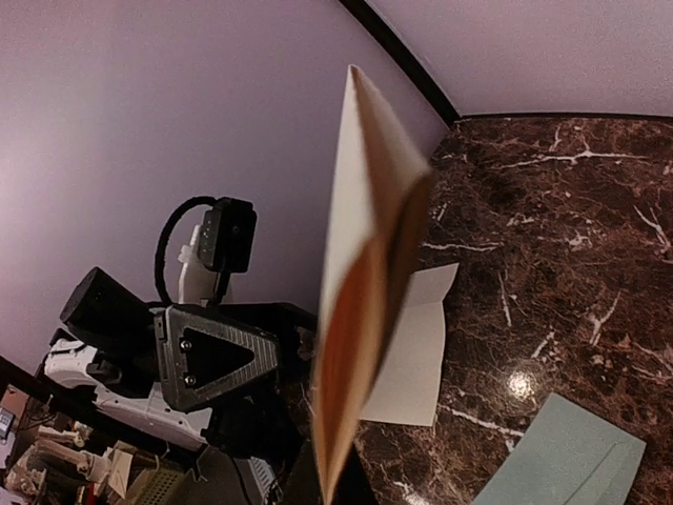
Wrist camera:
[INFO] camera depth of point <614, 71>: 37.3cm
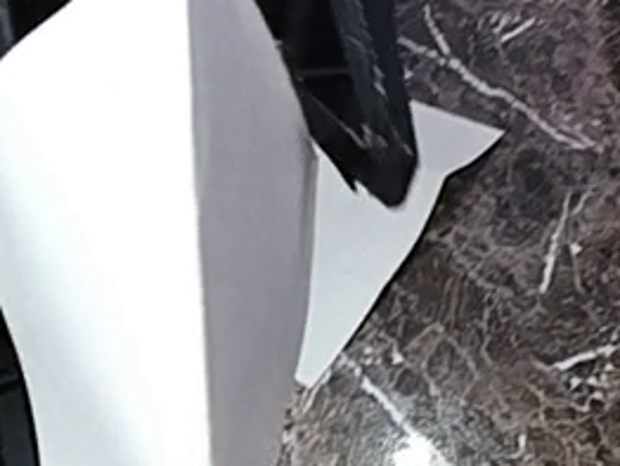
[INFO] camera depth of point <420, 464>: 44.0cm
